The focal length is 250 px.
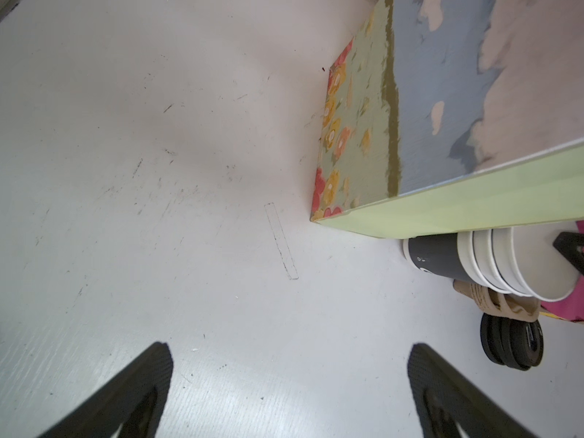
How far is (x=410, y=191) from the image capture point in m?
0.158

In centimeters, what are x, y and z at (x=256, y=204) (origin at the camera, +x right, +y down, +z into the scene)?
(-4.0, -1.5, 28.1)

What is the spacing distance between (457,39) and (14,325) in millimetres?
376

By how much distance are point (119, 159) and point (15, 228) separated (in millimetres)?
95

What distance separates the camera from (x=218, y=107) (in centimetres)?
27.8

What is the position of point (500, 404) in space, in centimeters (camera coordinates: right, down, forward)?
(32.9, 27.4, 38.6)

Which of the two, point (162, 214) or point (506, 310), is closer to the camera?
point (162, 214)

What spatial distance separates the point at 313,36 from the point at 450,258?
319 mm

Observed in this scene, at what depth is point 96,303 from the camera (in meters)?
0.217

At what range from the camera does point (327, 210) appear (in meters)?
0.265

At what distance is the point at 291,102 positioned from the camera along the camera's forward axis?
313mm

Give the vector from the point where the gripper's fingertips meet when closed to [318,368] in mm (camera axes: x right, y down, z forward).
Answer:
(31, 113, 189)

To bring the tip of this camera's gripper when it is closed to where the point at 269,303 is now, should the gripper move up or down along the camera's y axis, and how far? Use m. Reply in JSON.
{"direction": "down", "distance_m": 0.038}

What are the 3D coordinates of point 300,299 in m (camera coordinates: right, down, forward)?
(0.011, 0.089, 0.287)

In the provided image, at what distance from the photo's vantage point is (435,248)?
28.3cm

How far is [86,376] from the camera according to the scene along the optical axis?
0.209 m

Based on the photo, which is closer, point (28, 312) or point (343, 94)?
point (28, 312)

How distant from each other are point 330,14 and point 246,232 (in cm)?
32.3

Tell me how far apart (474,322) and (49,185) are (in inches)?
22.07

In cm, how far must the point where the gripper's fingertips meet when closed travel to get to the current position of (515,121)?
13.6

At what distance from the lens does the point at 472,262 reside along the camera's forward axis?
0.779 feet

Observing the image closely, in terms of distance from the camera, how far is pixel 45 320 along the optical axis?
8.01 inches

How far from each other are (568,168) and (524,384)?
494mm

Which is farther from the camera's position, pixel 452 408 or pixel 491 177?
pixel 491 177

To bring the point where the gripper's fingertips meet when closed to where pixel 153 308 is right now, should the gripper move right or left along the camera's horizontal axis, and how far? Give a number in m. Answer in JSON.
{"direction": "left", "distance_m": 0.131}

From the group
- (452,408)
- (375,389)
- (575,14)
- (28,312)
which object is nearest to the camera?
(452,408)

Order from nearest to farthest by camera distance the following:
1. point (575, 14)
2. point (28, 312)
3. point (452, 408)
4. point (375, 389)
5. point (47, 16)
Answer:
point (452, 408) → point (575, 14) → point (28, 312) → point (47, 16) → point (375, 389)
